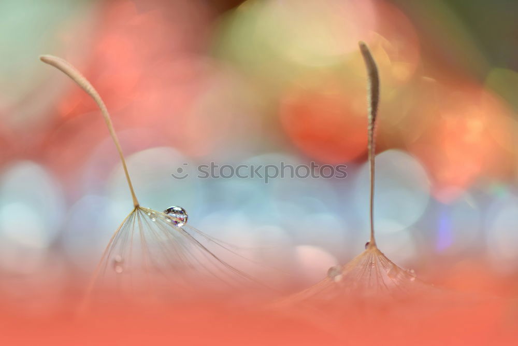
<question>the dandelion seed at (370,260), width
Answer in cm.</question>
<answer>1.0 centimetres</answer>
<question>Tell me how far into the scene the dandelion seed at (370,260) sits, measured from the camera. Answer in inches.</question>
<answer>1.4 inches</answer>
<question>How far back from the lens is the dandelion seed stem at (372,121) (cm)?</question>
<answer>3.3 centimetres</answer>
